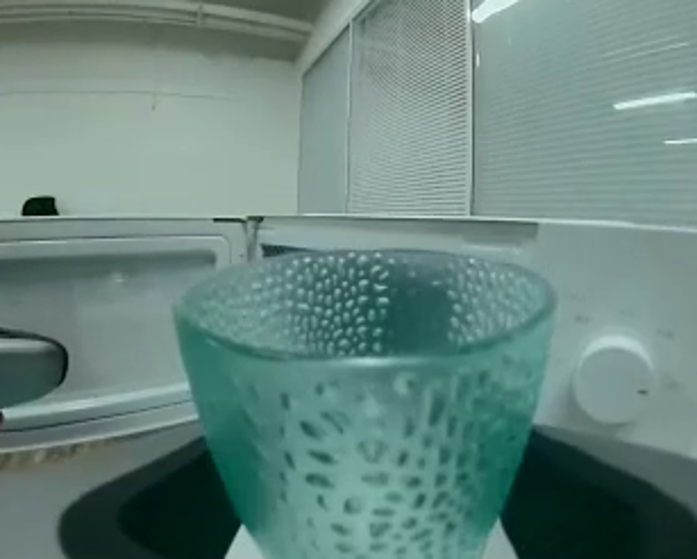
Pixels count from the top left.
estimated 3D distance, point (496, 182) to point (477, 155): 13.5 cm.
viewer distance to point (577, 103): 74.7 cm.
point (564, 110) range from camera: 78.7 cm.
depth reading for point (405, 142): 150.2 cm.
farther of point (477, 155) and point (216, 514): Point (477, 155).
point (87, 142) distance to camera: 239.8 cm.
